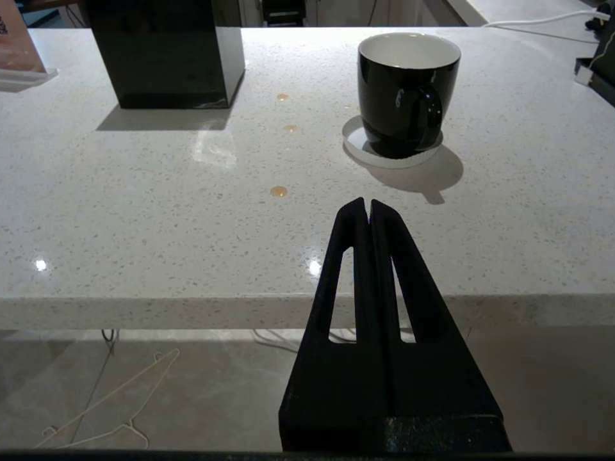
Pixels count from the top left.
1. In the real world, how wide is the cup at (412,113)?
I'd put it at 81 millimetres.
